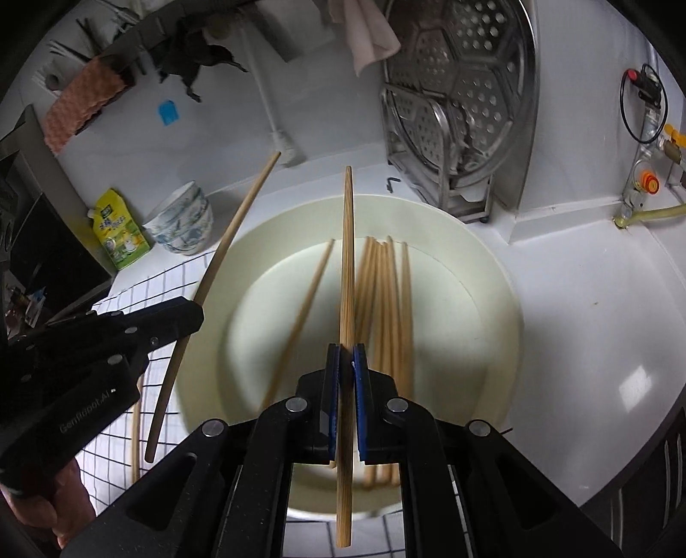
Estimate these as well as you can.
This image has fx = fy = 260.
Tell me the distance between the camera and the surface at (285, 366). Maybe 9 inches.
The surface at (335, 301): more than 7 inches from the lens or not? True or false? True.
The surface at (374, 383) closer than 9 inches to the lens? True or false? True.
The surface at (122, 294): how much farther than the surface at (231, 348)? About 5 inches further away.
What's the extra depth of the surface at (291, 387) beyond the surface at (305, 500)? 4 inches, approximately.
Let me check the distance from the surface at (335, 301) to the surface at (374, 383). They're about 7 inches apart.
